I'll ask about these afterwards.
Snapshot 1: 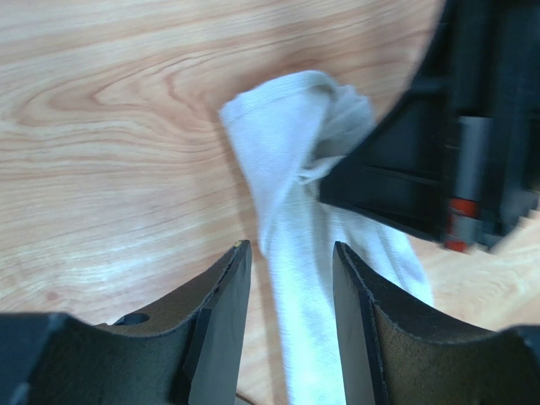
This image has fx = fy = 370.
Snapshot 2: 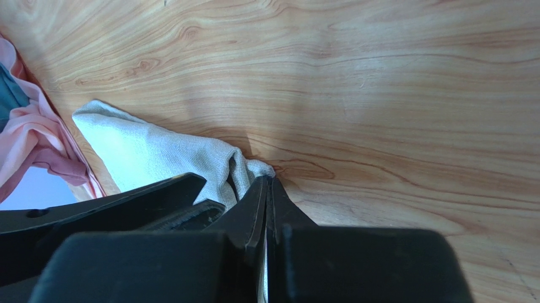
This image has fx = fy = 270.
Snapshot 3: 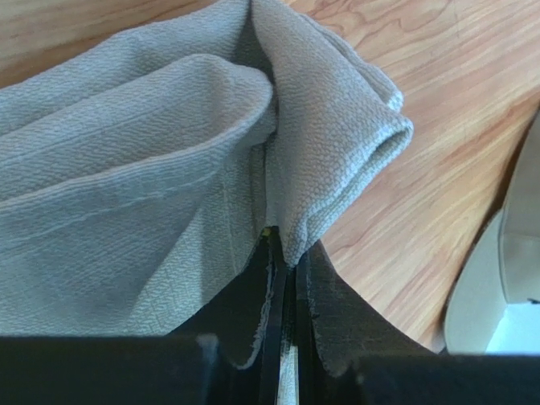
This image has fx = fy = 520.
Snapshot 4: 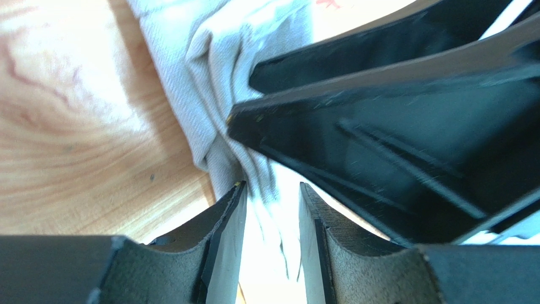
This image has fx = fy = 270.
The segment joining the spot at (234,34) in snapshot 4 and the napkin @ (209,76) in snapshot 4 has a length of 2 cm.
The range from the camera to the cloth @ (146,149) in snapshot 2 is 21 cm.
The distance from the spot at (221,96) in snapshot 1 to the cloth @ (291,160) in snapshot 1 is 6 cm.
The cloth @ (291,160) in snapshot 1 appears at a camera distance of 20 cm.
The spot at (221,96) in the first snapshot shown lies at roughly 21 cm from the camera.
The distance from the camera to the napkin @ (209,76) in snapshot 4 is 12 cm.
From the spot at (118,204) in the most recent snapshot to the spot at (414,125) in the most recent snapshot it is 12 cm.
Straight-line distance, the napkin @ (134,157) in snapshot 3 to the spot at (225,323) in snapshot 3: 6 cm.
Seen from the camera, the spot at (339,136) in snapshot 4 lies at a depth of 9 cm.
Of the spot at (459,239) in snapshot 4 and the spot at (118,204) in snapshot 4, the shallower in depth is the spot at (459,239) in snapshot 4.
